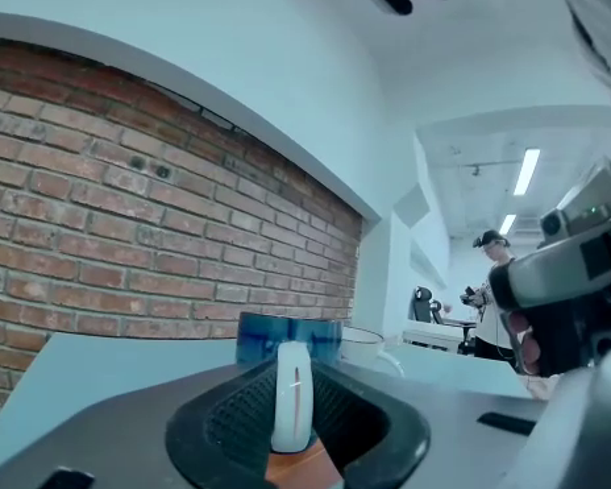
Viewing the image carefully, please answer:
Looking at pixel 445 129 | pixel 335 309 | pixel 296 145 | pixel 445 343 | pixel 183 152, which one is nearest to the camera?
pixel 183 152

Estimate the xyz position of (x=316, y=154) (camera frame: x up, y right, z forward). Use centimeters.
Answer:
(32.2, 4.3, 69.3)

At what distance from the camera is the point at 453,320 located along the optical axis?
2583 millimetres

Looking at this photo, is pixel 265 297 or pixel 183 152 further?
pixel 265 297

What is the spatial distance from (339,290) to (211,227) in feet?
2.308

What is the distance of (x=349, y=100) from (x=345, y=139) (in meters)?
0.287

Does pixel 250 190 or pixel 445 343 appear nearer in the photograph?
pixel 250 190

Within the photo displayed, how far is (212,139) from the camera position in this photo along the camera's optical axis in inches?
21.15

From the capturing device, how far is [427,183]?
1.227m

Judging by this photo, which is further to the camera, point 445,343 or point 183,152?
point 445,343

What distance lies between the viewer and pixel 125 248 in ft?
1.177

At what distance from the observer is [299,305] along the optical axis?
78.2 cm

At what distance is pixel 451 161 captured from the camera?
247.5 centimetres

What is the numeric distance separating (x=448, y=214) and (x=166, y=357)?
487.4 cm

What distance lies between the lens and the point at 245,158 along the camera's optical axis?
0.624m

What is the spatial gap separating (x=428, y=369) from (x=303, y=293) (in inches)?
20.72

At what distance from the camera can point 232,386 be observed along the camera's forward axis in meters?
0.068

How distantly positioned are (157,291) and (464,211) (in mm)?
4835

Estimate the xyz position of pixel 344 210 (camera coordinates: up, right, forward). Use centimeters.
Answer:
(18.5, 20.9, 106.7)

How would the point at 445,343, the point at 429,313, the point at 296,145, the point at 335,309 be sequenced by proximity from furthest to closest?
1. the point at 429,313
2. the point at 445,343
3. the point at 335,309
4. the point at 296,145

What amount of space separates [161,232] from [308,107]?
2.147 ft

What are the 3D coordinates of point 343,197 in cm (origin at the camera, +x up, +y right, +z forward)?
(22.8, 18.0, 94.7)

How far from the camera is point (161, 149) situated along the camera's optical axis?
0.426 meters
